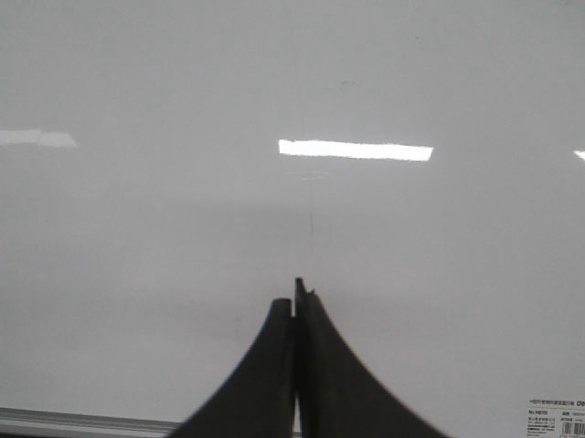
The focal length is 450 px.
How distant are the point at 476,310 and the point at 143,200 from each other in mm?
237

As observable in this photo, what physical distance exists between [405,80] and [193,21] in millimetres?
151

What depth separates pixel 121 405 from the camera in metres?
0.317

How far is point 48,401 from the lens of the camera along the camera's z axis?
323 millimetres

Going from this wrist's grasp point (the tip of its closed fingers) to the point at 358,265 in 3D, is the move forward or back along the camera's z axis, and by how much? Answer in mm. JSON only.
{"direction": "forward", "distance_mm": 186}

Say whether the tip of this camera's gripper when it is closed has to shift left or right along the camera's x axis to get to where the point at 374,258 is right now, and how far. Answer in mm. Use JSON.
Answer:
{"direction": "right", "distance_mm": 54}

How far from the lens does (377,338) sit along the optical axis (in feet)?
0.994

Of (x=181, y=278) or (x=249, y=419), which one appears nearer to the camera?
(x=249, y=419)

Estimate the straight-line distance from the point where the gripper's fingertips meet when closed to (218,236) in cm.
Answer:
20.0

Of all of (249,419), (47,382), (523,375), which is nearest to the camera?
(249,419)

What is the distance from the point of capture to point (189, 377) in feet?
1.018

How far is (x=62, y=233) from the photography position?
318mm

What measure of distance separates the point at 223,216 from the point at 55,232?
120 millimetres

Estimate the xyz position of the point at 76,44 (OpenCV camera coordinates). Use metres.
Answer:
(-0.149, -0.115, 0.317)

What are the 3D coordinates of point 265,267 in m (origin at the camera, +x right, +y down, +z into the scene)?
(-0.017, 0.041, 0.306)

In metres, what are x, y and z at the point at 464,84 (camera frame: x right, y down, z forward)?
(0.117, -0.083, 0.303)

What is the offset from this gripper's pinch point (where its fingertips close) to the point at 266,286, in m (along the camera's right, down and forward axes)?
(-0.019, 0.022, 0.190)

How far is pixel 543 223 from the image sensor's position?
29.9cm

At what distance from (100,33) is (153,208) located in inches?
5.02

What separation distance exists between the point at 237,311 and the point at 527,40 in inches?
10.50

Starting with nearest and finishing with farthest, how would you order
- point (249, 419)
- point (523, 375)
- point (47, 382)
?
point (249, 419)
point (523, 375)
point (47, 382)

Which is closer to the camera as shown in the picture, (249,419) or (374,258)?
(249,419)

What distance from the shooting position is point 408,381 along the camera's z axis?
30.2cm

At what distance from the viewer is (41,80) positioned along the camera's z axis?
31.8 centimetres

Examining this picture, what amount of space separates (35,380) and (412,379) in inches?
10.39

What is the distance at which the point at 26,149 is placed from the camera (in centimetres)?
31.9

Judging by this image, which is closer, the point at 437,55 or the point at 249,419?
the point at 249,419
